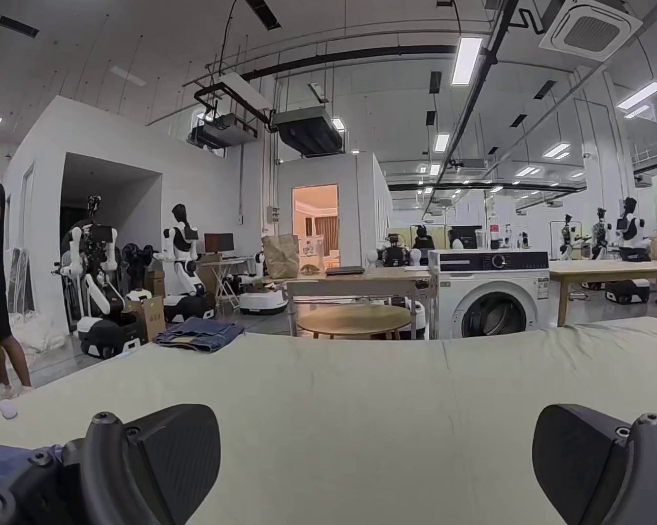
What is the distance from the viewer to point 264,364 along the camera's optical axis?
2.403 ft

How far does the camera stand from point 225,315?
3.84 meters

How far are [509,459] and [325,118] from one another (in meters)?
5.70

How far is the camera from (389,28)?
370.0 centimetres

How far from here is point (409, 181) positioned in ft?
26.64

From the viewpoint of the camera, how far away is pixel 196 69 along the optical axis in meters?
5.12

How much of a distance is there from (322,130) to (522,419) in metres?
5.70

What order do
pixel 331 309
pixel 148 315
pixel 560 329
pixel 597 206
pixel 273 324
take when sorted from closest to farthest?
pixel 560 329 < pixel 331 309 < pixel 148 315 < pixel 273 324 < pixel 597 206

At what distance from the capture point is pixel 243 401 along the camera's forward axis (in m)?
0.52

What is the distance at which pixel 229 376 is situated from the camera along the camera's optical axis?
64.0 centimetres

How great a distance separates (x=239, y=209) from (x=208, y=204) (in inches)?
33.47

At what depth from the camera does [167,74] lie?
5151mm

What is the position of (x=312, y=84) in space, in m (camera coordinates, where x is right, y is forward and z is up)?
(-0.549, 6.402, 4.605)

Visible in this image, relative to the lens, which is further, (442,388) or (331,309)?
(331,309)

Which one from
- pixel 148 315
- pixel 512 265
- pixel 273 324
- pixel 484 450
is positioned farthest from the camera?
pixel 273 324

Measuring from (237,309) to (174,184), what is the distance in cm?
264.1

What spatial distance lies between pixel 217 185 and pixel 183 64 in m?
3.10

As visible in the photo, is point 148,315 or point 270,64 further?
point 270,64

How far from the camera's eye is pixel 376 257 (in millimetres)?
2763

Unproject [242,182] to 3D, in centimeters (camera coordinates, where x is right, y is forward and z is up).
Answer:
(-199.9, 617.2, 183.0)

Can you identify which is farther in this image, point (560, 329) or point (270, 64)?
point (270, 64)

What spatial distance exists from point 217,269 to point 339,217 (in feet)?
9.87

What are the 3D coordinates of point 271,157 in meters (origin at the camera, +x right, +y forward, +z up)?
(-1.414, 6.415, 2.488)
